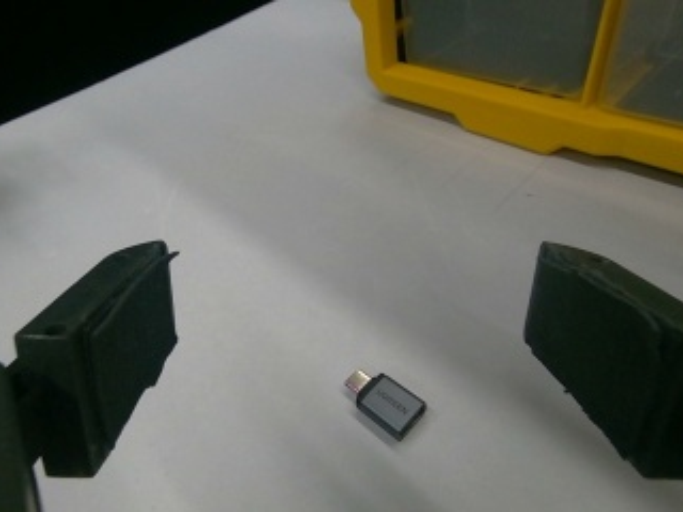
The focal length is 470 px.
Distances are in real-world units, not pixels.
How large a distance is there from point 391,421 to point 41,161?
31.6 cm

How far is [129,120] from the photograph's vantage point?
351 millimetres

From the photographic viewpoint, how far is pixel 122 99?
1.260ft

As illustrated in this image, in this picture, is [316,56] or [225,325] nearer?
[225,325]

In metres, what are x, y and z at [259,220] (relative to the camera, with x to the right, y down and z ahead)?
(-0.043, -0.018, 0.240)

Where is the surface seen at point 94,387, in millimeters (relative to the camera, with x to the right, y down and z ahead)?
(-35, 19, 64)

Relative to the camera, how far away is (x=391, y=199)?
23.9cm

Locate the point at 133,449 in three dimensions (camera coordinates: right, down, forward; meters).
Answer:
(-0.073, 0.067, 0.157)

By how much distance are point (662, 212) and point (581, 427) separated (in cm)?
11.4

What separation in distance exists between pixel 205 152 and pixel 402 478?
0.767ft

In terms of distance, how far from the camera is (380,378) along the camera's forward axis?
0.520ft

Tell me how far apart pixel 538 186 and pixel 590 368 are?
16.1 cm

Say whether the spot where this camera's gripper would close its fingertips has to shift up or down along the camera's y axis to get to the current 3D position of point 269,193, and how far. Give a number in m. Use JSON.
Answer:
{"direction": "up", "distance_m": 0.041}

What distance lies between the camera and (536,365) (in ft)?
0.534

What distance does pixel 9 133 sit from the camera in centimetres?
36.6

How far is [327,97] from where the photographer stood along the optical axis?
333 mm

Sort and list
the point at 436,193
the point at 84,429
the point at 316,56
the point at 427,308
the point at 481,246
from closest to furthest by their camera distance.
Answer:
the point at 84,429
the point at 427,308
the point at 481,246
the point at 436,193
the point at 316,56

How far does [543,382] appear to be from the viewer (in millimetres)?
158

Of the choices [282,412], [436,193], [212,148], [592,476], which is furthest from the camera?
[212,148]

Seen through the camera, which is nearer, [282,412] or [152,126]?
[282,412]

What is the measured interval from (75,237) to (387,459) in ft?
0.677

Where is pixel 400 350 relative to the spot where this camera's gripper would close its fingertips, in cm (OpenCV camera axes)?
(2.0, 2.9, 6.1)

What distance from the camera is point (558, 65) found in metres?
0.229

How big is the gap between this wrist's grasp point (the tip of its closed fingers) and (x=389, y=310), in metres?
0.079

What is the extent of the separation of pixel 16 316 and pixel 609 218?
0.275 metres

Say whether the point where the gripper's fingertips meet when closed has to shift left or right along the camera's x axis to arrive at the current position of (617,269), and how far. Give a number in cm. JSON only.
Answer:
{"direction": "right", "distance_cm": 5.1}

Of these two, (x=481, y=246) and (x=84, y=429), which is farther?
(x=481, y=246)
